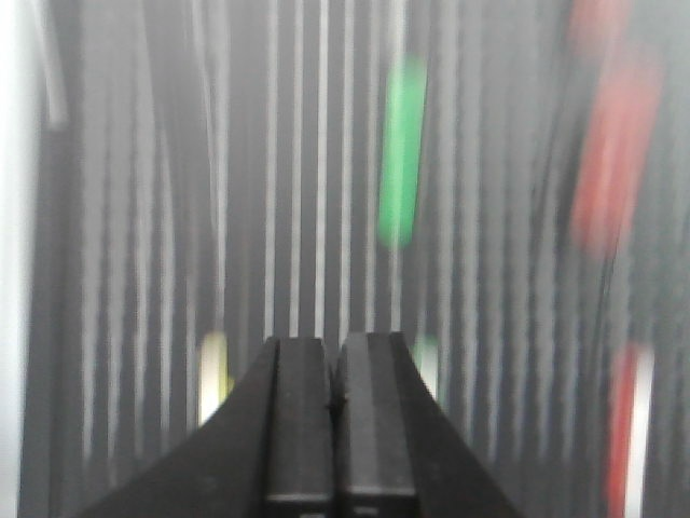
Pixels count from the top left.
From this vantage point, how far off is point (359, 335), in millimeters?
About 106 millimeters.
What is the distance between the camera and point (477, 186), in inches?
About 13 inches.
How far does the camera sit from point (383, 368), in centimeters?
Maybe 10 centimeters.
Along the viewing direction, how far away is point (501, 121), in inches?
13 inches from the camera.
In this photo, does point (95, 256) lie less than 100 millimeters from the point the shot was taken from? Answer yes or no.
no
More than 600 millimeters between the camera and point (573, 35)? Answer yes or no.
no
